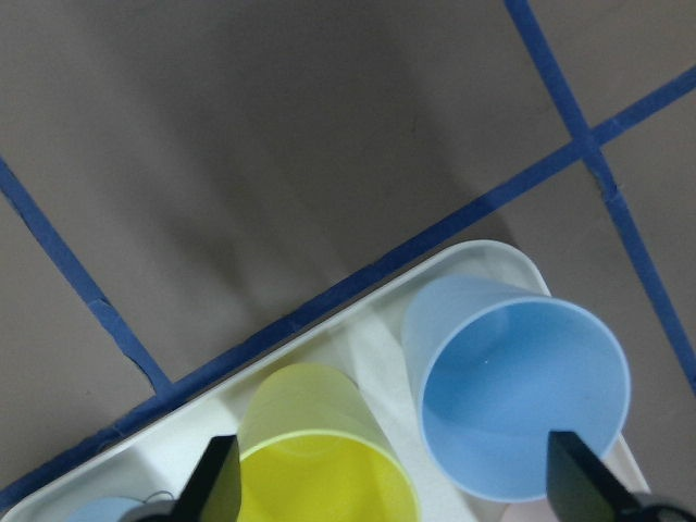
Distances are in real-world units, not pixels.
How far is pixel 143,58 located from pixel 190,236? around 7.2 centimetres
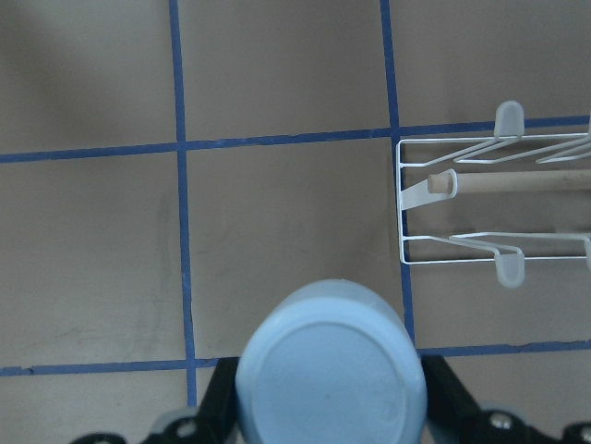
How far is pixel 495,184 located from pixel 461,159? around 18.5 centimetres
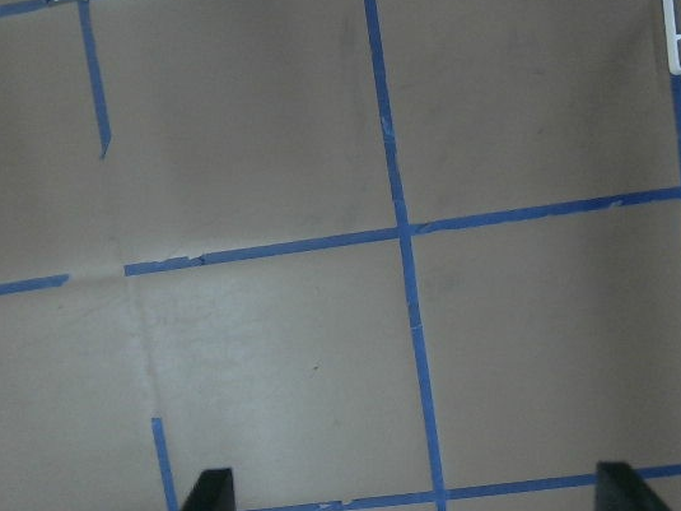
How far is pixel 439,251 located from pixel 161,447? around 31.3 centimetres
